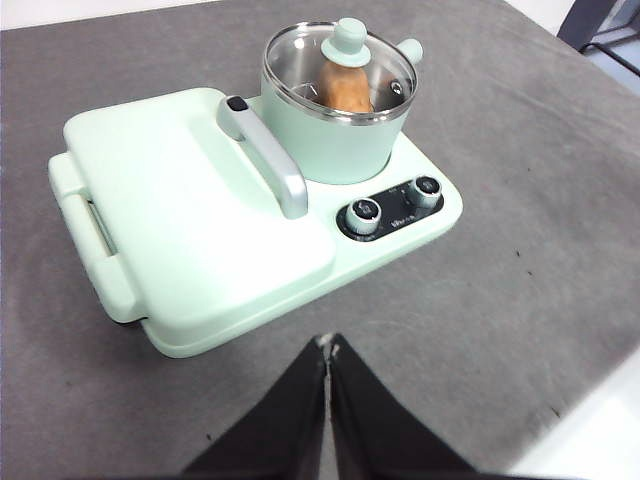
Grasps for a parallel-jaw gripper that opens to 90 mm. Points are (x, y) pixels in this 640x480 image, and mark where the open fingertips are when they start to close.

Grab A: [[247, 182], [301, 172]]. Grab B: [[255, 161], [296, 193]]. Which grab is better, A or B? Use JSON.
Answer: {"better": "A", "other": "too_narrow"}

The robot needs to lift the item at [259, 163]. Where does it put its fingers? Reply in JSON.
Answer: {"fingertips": [[240, 183], [297, 159]]}

